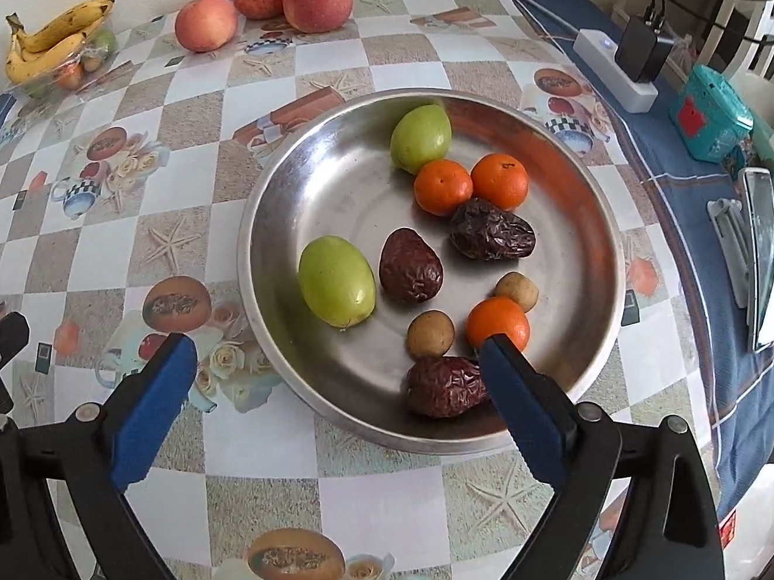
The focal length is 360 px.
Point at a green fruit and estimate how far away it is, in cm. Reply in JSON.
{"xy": [335, 274], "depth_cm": 17.8}
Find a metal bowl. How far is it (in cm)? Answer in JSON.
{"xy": [332, 179], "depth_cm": 24.1}
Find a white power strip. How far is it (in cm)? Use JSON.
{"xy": [595, 47], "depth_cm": 27.4}
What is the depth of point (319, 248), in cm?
19.0
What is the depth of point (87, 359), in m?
0.197
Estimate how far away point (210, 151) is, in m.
0.270
